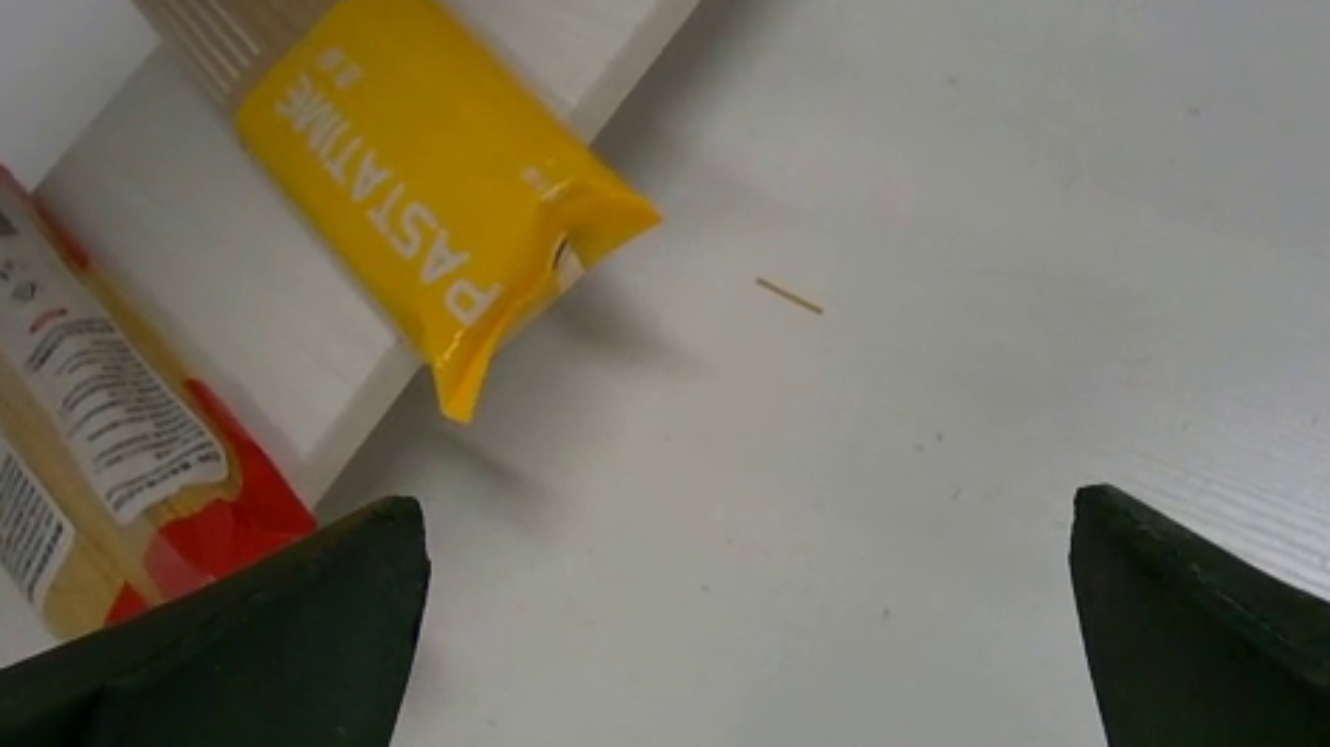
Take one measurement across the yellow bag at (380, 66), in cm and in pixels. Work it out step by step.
Actual span ≈ 8.0 cm
Opposite edges: (275, 175), (441, 3)
Span in the image = √((441 - 275)² + (175 - 3)²) = 239 px
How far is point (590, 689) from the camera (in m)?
0.363
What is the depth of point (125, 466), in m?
0.313
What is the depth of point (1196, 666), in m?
0.105
